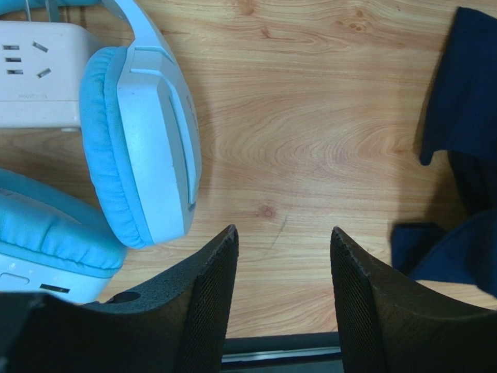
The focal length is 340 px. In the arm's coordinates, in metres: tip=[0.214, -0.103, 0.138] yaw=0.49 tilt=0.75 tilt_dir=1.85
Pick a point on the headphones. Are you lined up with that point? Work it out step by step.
Headphones: at (35, 242)
Where the gripper would land if it went straight down: (254, 189)
Offset right in the picture ≈ -0.123 m
Offset up in the picture ≈ -0.014 m
Picture right, in the arm's axes = (cos(yaw), sin(yaw)) = (cos(0.49), sin(0.49)) = (0.882, 0.471)
Picture up, in the arm's axes = (-sin(yaw), cos(yaw)) = (-0.471, 0.882)
Move = offset right × picture right + offset up × picture up = -0.123 × (0.882, 0.471) + (-0.014) × (-0.471, 0.882) = (-0.102, -0.070) m
New position = tip + move = (0.214, -0.103) + (-0.102, -0.070) = (0.112, -0.173) m
Length of the move = √((-0.102)² + (-0.070)²) = 0.124 m
Lined up (within 0.02 m)? 0.124 ≥ 0.02, so no
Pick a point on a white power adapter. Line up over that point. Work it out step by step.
White power adapter: at (33, 55)
Where the gripper would land if it went straight down: (254, 189)
Offset right in the picture ≈ -0.127 m
Offset up in the picture ≈ 0.086 m
Picture right, in the arm's axes = (cos(yaw), sin(yaw)) = (cos(0.49), sin(0.49)) = (0.882, 0.471)
Picture up, in the arm's axes = (-sin(yaw), cos(yaw)) = (-0.471, 0.882)
Move = offset right × picture right + offset up × picture up = -0.127 × (0.882, 0.471) + 0.086 × (-0.471, 0.882) = (-0.153, 0.016) m
New position = tip + move = (0.214, -0.103) + (-0.153, 0.016) = (0.061, -0.087) m
Length of the move = √((-0.153)² + 0.016²) = 0.154 m
Already lined up (within 0.02 m)? 0.154 ≥ 0.02, so no
